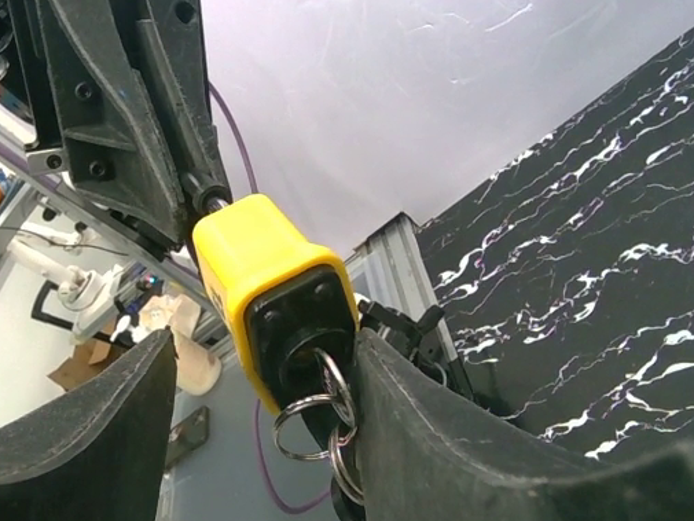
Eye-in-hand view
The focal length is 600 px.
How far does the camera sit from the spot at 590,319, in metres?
0.61m

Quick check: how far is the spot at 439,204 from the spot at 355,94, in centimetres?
20cm

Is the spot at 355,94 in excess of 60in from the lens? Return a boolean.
false

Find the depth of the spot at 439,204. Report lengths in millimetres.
880mm

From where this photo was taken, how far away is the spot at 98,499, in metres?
0.08m

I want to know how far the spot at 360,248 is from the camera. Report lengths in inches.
37in

